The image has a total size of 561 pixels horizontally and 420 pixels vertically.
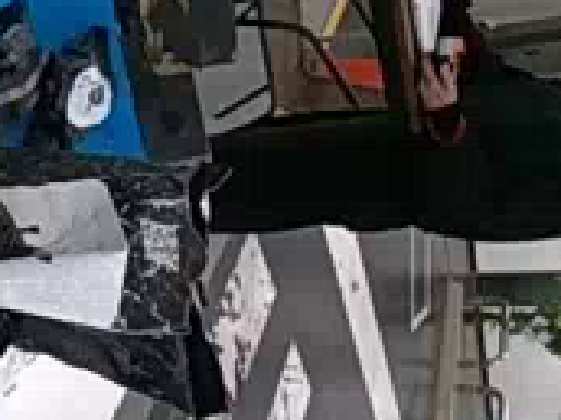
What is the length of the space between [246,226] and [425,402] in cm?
618.3

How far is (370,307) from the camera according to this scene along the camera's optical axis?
16.871 ft

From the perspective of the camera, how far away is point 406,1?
1.37 meters

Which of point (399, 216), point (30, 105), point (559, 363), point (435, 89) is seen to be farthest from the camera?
point (559, 363)

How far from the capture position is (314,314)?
3888mm

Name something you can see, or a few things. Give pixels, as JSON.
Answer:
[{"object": "packet", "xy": [154, 258]}]

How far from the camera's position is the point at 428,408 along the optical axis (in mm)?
7729

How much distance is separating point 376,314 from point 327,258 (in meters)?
1.38

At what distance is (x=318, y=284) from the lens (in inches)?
156.06

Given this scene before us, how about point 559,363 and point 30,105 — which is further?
point 559,363

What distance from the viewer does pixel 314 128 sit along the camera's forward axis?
5.131ft

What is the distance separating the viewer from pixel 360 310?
4.86 meters

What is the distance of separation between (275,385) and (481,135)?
205.6 centimetres

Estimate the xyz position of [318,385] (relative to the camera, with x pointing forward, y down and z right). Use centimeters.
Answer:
(385.1, 97.4, 20.4)

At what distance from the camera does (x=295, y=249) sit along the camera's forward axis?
3.63 metres

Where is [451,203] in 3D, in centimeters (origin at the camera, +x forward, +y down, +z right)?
(151.9, -1.1, 35.8)

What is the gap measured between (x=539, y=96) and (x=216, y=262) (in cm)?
146.7

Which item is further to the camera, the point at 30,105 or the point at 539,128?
the point at 539,128
